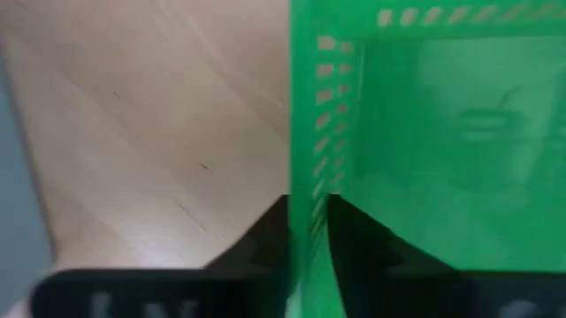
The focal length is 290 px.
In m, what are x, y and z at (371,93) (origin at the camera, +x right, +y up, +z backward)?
(0.033, 0.023, -0.103)

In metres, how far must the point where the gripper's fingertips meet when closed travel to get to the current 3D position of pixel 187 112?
0.059

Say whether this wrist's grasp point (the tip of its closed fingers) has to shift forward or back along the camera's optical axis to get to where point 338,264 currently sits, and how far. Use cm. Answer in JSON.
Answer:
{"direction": "back", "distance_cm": 2.7}

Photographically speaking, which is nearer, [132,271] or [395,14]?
[132,271]

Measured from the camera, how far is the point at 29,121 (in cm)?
11.8

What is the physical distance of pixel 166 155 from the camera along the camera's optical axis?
0.380 feet

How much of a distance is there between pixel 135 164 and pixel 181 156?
0.86 inches

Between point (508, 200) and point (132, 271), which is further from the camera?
point (508, 200)

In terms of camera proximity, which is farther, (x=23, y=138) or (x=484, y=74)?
(x=23, y=138)

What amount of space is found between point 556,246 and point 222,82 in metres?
0.145

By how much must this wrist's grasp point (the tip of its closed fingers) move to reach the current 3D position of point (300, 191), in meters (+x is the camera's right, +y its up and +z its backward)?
(-0.006, 0.009, 0.033)

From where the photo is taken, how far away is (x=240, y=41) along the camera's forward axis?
0.100 m

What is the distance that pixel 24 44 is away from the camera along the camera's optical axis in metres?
0.110

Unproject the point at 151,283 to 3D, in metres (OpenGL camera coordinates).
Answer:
(-0.015, -0.015, -0.033)

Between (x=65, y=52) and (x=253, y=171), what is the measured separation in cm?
8.7

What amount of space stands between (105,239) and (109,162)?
41mm

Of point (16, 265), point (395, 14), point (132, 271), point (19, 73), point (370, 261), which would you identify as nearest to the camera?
point (132, 271)

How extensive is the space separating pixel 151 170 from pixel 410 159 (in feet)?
0.342

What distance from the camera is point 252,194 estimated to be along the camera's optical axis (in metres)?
0.117

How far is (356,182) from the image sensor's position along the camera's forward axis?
0.365ft

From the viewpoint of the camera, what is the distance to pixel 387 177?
109 mm

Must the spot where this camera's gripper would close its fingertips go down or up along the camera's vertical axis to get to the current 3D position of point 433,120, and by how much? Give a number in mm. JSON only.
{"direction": "up", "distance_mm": 32}

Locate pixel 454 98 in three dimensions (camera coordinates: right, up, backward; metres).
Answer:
(0.061, 0.021, -0.100)

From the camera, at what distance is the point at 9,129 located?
0.373 feet

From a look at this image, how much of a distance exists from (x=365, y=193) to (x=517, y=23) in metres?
0.075

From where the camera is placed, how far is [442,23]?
0.091 meters

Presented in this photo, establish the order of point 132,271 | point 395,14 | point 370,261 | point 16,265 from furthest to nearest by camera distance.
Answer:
point 16,265 → point 395,14 → point 370,261 → point 132,271
